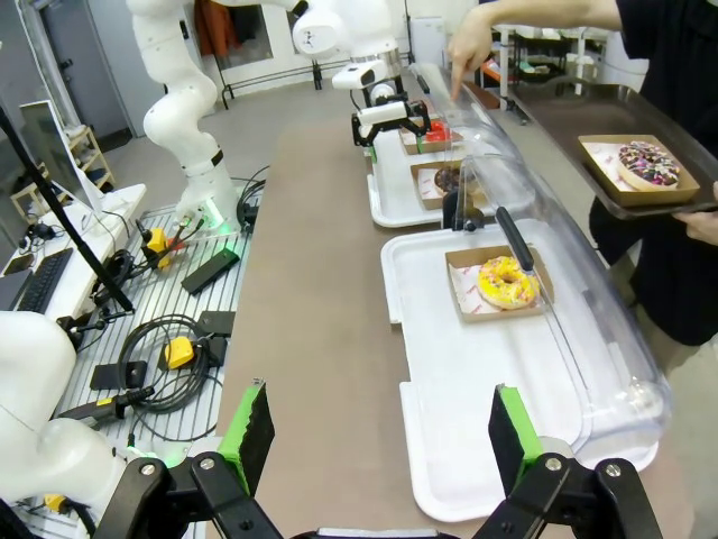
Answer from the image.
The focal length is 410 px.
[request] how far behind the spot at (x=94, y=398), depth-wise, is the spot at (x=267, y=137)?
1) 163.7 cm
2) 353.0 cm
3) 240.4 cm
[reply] 3)
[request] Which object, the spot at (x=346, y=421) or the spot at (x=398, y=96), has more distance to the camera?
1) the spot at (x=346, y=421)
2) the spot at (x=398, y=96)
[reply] 2)
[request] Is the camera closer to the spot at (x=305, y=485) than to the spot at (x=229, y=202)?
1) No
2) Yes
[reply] 2)
